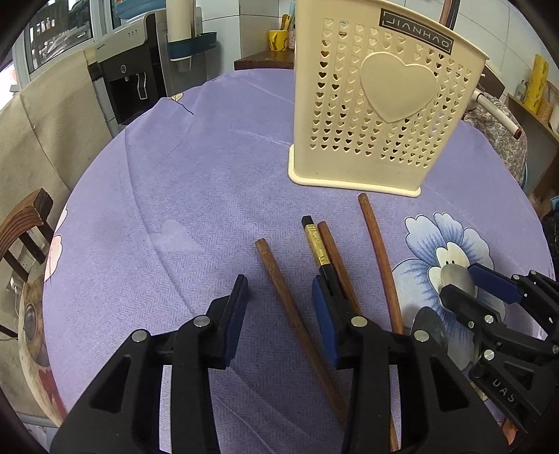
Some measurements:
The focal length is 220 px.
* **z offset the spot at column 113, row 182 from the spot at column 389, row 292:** 62 mm
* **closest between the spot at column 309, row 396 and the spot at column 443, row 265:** the spot at column 309, row 396
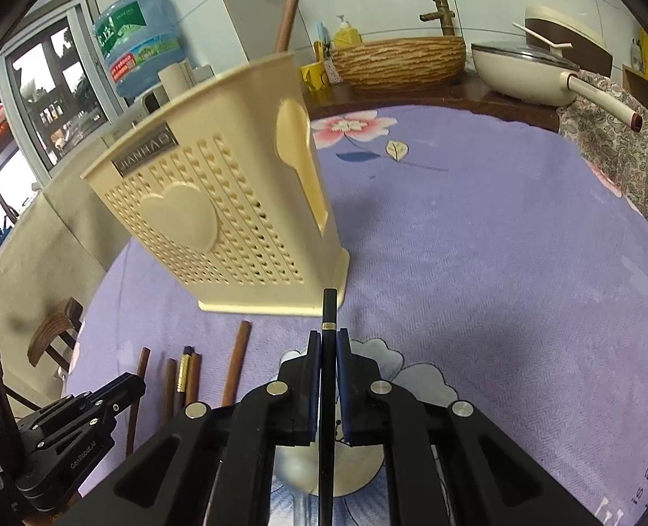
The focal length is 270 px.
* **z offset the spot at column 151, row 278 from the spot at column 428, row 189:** 41 mm
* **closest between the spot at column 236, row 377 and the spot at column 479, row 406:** the spot at column 479, row 406
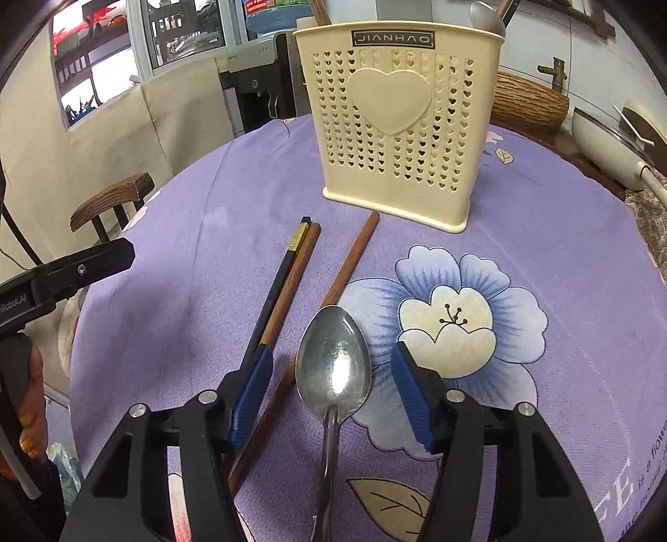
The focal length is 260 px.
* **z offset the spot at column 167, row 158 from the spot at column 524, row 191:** 505 mm
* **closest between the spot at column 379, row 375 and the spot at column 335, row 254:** the spot at column 379, row 375
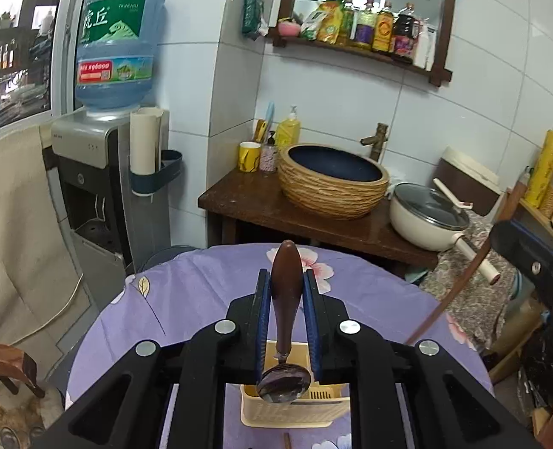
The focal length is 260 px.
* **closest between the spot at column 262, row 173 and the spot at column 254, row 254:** the spot at column 254, row 254
